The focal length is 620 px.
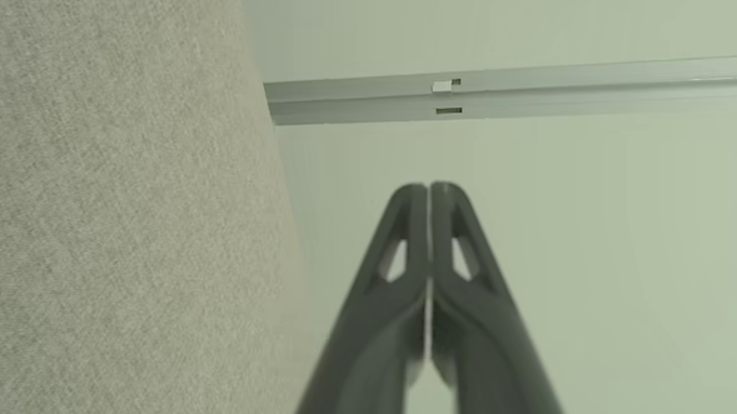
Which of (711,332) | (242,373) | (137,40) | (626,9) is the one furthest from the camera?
(711,332)

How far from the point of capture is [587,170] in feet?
2.680

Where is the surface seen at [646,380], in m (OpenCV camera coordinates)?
(0.486, 0.303, 1.043)

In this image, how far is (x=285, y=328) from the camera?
17.69 inches

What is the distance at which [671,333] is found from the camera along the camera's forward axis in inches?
38.30

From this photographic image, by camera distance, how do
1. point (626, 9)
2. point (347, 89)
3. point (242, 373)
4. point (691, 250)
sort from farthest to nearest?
point (691, 250), point (347, 89), point (626, 9), point (242, 373)

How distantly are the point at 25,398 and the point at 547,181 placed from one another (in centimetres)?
73.3

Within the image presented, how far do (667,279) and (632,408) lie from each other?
30.9 centimetres

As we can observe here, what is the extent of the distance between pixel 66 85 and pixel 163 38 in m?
0.074

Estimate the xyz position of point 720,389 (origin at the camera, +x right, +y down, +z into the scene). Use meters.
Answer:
(0.618, 0.322, 1.039)

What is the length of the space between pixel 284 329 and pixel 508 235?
1.700 feet

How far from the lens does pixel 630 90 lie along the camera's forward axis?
740 millimetres

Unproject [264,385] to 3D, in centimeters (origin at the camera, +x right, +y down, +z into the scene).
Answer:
(-6.5, 11.4, 40.3)

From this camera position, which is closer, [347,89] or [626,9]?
[626,9]

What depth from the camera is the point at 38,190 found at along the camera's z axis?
0.206 m

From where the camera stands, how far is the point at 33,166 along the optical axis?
20.4 cm

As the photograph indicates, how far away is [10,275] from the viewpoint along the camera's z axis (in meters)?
0.196

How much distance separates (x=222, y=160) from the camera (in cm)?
34.3

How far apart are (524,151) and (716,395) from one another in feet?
2.036

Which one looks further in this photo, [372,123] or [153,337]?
[372,123]

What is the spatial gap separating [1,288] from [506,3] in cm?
62.8

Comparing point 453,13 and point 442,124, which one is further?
point 442,124

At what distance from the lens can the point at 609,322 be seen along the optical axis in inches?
38.31
